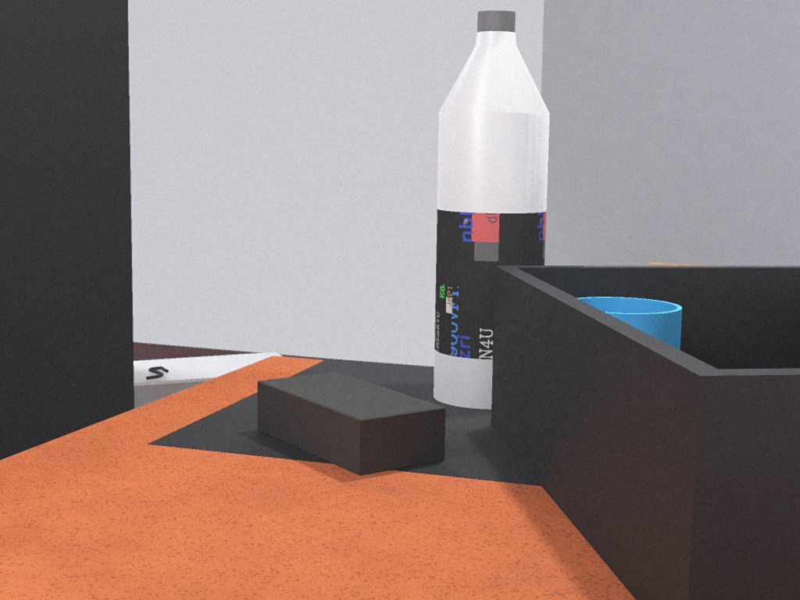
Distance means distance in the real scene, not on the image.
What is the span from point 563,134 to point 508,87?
16.039ft

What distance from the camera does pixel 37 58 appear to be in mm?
1042

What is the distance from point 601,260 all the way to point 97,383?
176.40 inches

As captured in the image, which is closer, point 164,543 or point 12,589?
point 12,589

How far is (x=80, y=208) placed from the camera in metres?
1.12

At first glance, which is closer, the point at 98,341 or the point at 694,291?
the point at 694,291

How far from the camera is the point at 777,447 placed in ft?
1.59

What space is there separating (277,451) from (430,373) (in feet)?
0.98

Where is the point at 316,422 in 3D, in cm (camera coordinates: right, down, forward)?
(-5.5, 8.1, 78.8)

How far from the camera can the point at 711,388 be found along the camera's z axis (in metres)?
0.48

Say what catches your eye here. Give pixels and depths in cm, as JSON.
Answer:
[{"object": "box", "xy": [351, 422], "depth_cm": 75.1}]

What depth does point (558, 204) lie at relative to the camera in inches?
227.62

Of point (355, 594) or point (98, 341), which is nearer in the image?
point (355, 594)

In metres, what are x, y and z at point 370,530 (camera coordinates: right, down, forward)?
(-0.016, 0.126, 0.648)

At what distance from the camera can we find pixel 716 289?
87.9 cm

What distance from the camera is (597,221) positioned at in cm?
547.7

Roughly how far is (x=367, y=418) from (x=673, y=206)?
439.2 centimetres

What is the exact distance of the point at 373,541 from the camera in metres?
0.63
